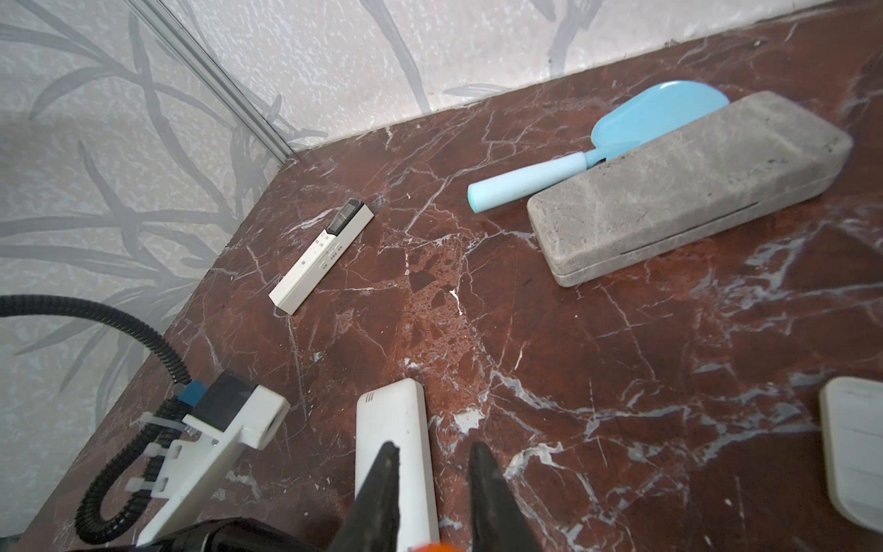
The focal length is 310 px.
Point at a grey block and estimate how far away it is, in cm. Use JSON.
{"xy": [759, 156], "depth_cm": 17.9}
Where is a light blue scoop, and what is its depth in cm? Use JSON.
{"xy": [676, 102], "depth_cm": 24.8}
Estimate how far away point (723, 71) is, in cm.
26.3
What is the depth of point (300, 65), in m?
0.532
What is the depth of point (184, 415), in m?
0.203
